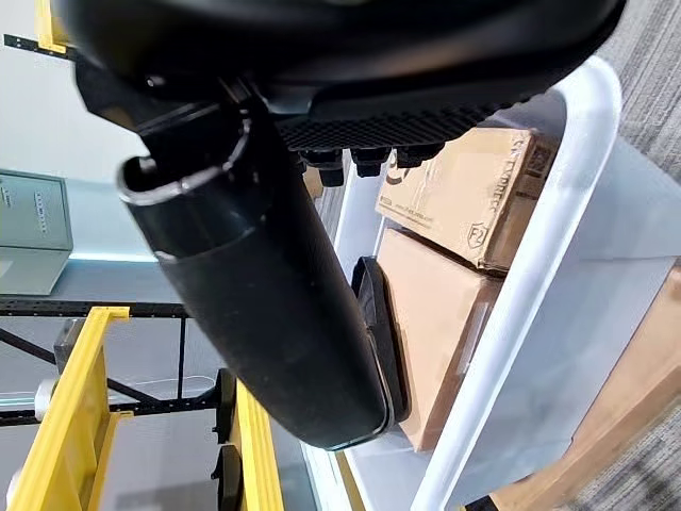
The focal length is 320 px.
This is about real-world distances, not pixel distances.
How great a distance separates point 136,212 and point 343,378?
53 millimetres

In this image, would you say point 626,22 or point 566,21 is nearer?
point 566,21

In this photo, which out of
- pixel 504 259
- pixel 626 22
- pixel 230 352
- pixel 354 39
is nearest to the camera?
pixel 354 39

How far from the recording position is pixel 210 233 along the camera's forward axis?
51 mm

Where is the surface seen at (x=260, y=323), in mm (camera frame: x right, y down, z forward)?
(-15, 11, 61)

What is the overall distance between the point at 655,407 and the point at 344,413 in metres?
0.572

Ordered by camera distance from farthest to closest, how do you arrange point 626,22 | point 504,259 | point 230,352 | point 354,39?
point 626,22, point 504,259, point 230,352, point 354,39

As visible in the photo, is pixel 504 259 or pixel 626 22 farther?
pixel 626 22

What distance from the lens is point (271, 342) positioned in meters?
0.063

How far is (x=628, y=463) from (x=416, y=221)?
468 millimetres

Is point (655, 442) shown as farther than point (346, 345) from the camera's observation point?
Yes

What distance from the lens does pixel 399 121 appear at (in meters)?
0.062

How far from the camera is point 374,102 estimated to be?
2.08 inches

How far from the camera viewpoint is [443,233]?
38.8cm

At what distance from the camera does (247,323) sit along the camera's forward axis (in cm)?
6.1

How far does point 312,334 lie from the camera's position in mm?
66

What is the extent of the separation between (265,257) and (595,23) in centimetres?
6.0

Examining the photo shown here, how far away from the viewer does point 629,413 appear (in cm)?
42.6

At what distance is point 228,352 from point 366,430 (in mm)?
44

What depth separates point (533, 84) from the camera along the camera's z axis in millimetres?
51

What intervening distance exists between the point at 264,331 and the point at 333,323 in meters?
0.015

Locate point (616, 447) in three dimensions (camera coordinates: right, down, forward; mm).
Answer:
(392, 261, 450)

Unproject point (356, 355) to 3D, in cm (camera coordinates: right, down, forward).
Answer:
(0.4, 2.1, 7.5)
